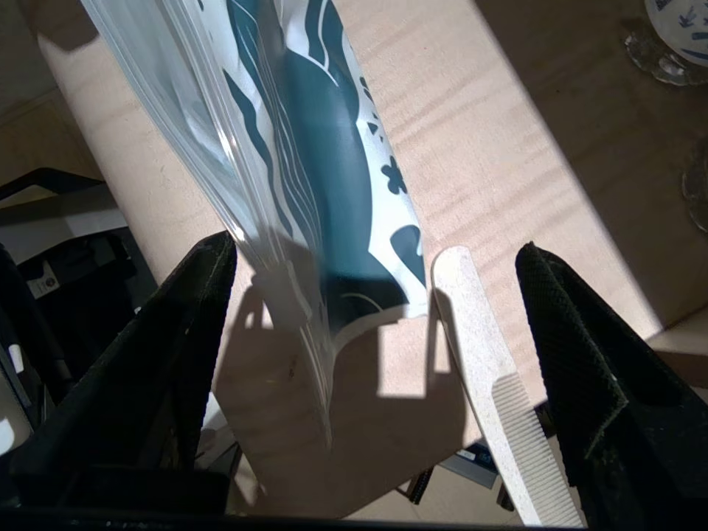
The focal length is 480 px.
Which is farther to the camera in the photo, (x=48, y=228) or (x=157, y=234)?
(x=48, y=228)

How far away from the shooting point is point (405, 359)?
217 millimetres

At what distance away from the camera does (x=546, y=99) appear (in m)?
0.237

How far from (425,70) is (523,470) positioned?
19.2 centimetres

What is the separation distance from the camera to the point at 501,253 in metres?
0.223

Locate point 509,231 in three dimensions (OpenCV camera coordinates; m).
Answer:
(0.073, -0.016, 0.225)

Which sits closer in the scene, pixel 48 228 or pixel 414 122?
pixel 414 122

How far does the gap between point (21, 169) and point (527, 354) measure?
3.445 ft

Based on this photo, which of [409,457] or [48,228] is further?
[48,228]

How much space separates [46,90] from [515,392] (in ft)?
3.594

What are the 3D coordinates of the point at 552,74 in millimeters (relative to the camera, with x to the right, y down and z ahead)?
(99, -95, 240)

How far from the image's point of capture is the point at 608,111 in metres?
0.238

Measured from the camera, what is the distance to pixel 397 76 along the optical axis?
234mm

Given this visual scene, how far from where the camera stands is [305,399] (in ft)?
0.695

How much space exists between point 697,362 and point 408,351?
0.110 meters

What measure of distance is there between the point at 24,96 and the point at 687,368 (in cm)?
116.5

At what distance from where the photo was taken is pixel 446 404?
21.5 cm

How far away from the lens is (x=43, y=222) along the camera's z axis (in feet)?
2.278

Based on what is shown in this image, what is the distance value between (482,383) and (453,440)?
1.16 inches

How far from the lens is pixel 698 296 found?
0.734 feet

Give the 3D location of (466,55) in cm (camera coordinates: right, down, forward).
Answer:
(5.6, -10.4, 23.9)
